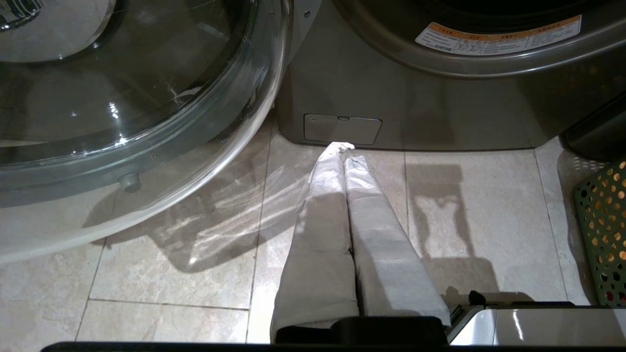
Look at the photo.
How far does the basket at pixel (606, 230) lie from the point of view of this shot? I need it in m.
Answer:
Depth: 0.623 metres.
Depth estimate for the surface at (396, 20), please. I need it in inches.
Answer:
18.0 inches or so.
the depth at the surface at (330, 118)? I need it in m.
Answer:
I'd say 0.649 metres.
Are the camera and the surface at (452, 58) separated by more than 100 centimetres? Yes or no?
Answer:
no
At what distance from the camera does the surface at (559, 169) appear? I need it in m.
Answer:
Estimated at 0.761 metres.
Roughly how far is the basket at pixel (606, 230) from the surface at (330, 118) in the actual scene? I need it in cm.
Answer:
Roughly 59.9 centimetres in a straight line.
